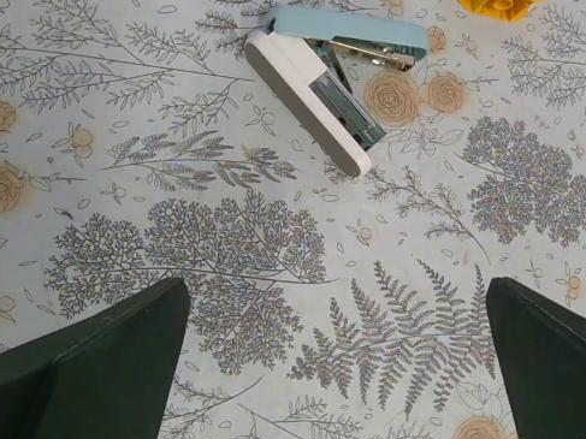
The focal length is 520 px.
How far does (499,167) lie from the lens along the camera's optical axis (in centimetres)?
35.3

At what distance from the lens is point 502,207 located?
0.35 meters

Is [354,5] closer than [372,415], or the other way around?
[372,415]

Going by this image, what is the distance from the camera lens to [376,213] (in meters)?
0.33

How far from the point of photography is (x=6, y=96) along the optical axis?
11.77 inches

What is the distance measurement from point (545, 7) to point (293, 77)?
0.722 feet

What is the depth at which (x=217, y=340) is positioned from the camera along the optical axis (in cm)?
30.6

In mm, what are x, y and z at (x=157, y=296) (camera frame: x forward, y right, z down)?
(128, -32, 18)

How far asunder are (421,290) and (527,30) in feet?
0.70

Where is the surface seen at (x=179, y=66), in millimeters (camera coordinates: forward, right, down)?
(318, -67, -92)

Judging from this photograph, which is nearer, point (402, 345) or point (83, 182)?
point (83, 182)

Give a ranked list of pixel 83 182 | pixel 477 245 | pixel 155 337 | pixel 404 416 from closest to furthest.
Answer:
1. pixel 155 337
2. pixel 83 182
3. pixel 404 416
4. pixel 477 245

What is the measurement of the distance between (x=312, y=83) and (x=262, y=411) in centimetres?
19.6

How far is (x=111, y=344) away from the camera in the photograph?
10.3cm

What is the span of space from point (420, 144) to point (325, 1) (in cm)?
11.4

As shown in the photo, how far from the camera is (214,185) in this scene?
315mm

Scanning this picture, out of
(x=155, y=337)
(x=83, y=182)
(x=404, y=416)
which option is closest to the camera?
(x=155, y=337)

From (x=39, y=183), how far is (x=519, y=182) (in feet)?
1.00

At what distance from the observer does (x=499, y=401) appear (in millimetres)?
335

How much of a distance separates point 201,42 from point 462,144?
184mm

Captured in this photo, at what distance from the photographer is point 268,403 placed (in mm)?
308

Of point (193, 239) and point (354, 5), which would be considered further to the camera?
point (354, 5)

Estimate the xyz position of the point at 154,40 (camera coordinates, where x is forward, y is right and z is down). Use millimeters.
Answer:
(317, -81, -107)
